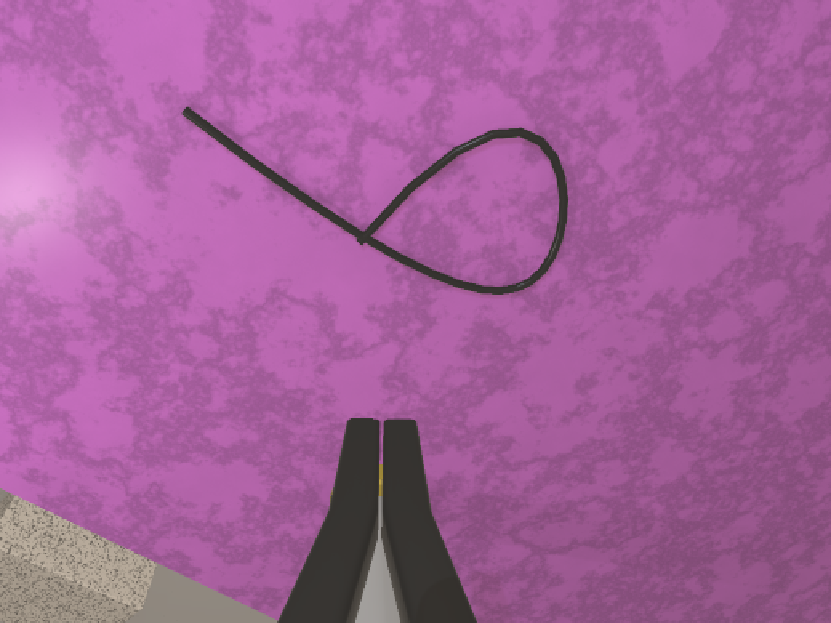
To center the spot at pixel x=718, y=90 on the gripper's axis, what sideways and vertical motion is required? Move the gripper 23.5 cm to the right and 4.9 cm up.
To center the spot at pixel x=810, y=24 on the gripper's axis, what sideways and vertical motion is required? Move the gripper 29.0 cm to the right and 9.2 cm up.
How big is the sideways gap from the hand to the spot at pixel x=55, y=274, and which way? 24.9 cm to the left or so.
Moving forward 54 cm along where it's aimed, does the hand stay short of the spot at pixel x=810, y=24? No.
